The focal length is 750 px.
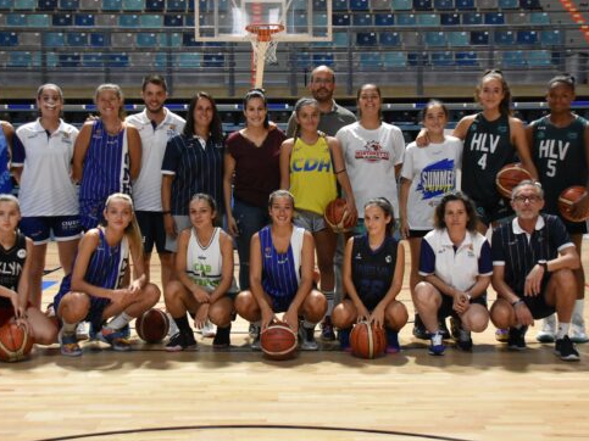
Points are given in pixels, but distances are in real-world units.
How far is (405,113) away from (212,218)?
9093 mm

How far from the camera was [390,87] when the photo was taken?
13002 millimetres

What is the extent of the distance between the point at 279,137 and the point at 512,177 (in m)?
1.29

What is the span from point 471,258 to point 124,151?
1969 mm

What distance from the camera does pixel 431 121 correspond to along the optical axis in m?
4.21

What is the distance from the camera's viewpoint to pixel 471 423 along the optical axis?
8.97 ft

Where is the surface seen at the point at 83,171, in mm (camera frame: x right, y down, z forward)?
(-1183, -277, 4167)

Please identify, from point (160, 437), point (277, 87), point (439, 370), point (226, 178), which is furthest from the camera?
point (277, 87)

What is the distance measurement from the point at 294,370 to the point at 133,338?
1210 millimetres

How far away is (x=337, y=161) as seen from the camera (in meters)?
4.16

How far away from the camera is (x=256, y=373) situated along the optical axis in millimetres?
3509

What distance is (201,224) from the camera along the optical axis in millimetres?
3966

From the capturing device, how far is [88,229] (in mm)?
4202

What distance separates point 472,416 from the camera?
283cm

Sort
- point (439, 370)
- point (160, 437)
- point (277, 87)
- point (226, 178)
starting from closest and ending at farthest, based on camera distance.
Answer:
1. point (160, 437)
2. point (439, 370)
3. point (226, 178)
4. point (277, 87)

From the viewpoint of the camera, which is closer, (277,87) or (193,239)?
(193,239)

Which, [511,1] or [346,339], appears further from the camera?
[511,1]

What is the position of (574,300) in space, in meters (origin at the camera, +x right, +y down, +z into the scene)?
(1.43, 0.41, 3.86)

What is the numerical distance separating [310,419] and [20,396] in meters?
1.24

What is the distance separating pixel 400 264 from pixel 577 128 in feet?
4.17

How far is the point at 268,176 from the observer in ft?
13.7

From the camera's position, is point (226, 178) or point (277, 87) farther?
point (277, 87)

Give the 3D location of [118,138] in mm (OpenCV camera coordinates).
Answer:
(-976, -457, 4135)
